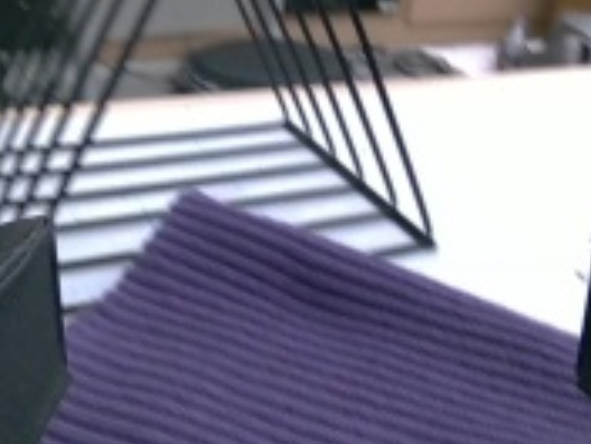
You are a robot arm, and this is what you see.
**Question:** Which of the point at (528, 233) and the point at (250, 287) is at the greater distance from the camera?
**Answer:** The point at (528, 233)

**Question:** Is the distance from the camera to the point at (485, 45) smaller than the distance from the camera to the point at (471, 405)? Answer yes or no.
**Answer:** No

**Question:** How far into the scene is the point at (330, 203), counting from the camera?
**Answer:** 0.376 metres

**Question:** I need the actual distance from the point at (528, 233) to the point at (250, 287), not the on-screen one.
**Answer:** 0.168 metres

